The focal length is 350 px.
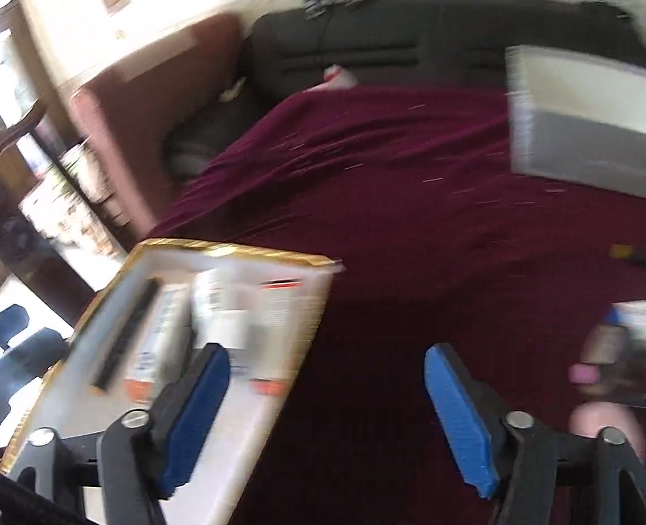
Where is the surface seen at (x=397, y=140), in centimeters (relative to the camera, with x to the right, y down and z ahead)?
(10.1, -16.6, 44.7)

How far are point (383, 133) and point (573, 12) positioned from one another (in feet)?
4.114

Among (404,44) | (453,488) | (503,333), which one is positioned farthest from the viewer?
(404,44)

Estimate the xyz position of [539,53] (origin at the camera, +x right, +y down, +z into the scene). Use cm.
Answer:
(30.3, -29.3, 35.6)

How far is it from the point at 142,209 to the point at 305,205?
1.181m

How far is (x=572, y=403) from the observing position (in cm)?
18.6

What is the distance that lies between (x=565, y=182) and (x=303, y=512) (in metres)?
0.419

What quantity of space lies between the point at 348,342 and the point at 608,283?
243 millimetres

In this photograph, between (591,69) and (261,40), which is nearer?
(591,69)

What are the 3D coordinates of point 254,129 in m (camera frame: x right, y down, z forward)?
(-0.117, -0.227, 0.563)

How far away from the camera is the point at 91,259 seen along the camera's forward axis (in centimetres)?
172.2

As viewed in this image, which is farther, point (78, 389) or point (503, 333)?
point (78, 389)

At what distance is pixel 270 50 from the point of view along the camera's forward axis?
1.364 m

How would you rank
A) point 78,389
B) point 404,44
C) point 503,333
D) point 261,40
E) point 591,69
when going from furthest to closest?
point 261,40 → point 404,44 → point 591,69 → point 78,389 → point 503,333

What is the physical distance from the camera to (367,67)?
125.6 cm

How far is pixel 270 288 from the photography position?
0.283 metres

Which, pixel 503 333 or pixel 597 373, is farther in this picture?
pixel 503 333

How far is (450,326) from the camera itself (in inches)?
10.07

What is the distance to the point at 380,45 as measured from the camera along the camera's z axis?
46.79 inches

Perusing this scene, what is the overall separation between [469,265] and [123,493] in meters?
0.297

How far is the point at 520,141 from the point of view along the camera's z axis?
35.4 cm

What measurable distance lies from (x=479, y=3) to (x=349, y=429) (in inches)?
58.45

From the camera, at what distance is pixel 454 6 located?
40.29 inches
